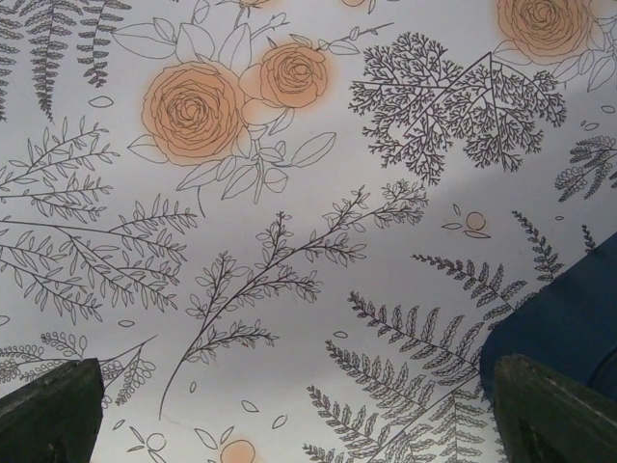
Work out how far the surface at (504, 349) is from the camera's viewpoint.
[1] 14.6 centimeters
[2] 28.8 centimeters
1
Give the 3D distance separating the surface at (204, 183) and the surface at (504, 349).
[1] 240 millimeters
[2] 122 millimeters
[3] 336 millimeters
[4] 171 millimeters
2
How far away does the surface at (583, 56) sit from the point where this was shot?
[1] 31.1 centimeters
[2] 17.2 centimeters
2
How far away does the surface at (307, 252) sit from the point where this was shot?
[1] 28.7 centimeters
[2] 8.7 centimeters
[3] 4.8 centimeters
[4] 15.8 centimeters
4
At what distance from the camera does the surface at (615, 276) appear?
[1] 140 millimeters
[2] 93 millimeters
1
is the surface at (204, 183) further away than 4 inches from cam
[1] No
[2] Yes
2
